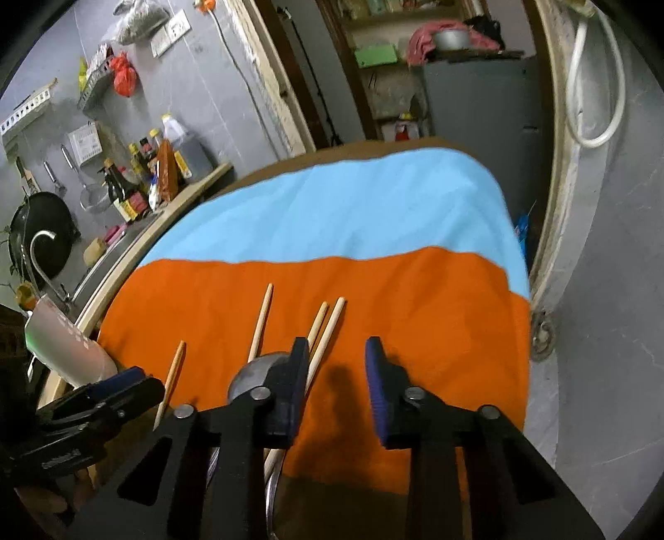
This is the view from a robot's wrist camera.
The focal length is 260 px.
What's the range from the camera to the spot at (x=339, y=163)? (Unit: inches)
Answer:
Close to 11.5 inches.
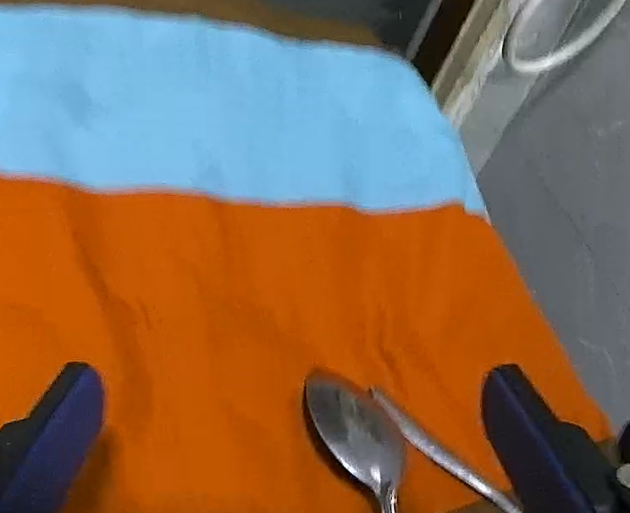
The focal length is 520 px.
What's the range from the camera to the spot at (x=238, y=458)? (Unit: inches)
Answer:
Close to 6.3 inches.
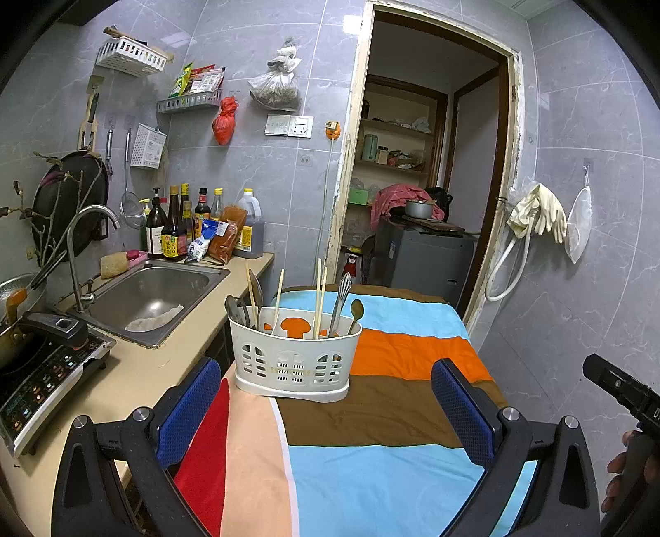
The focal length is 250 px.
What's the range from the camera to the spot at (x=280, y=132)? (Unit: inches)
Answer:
Close to 31.3 inches.
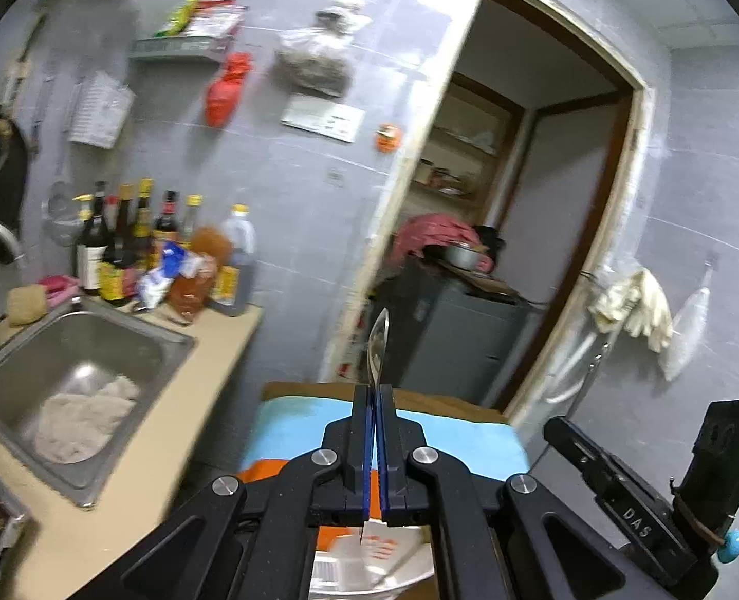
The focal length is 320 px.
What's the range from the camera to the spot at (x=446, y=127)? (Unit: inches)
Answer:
Close to 74.2 inches.
